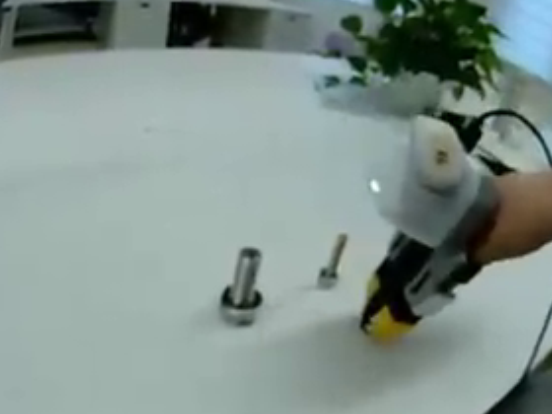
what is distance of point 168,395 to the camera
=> 273 millimeters
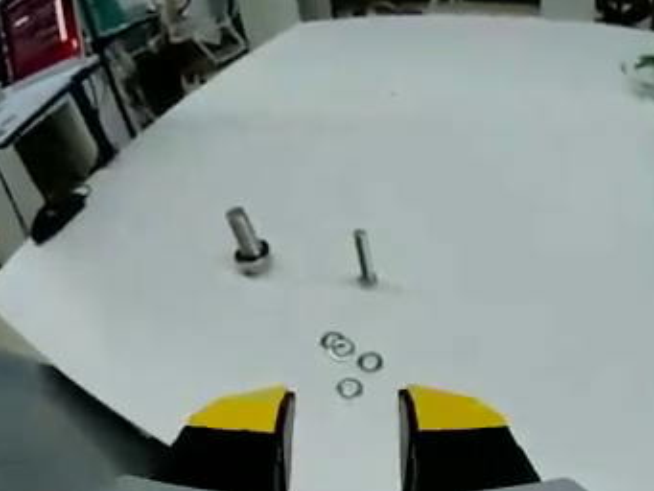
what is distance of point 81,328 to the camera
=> 375 millimeters
